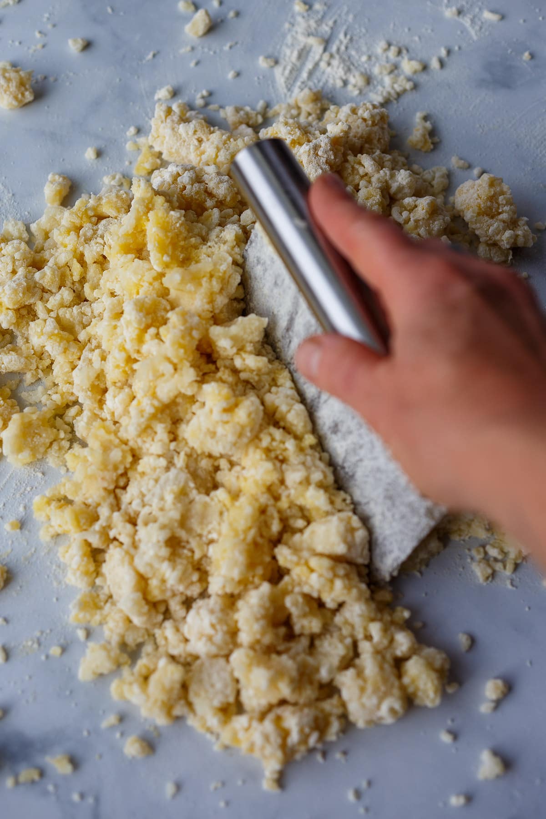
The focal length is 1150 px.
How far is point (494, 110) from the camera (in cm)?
52.6
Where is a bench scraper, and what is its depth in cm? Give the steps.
Pixel: (309, 310)
Edge pixels: (254, 146), (401, 562)
Size in pixels = sqrt((401 - 254)^2 + (562 - 146)^2) = 441 px
Physical size ≈ 15.5 cm
Depth = focal length * physical size / size in pixels = 1150 * 15.5 / 441 = 40.4 cm
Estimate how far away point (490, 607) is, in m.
0.418
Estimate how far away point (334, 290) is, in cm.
38.2
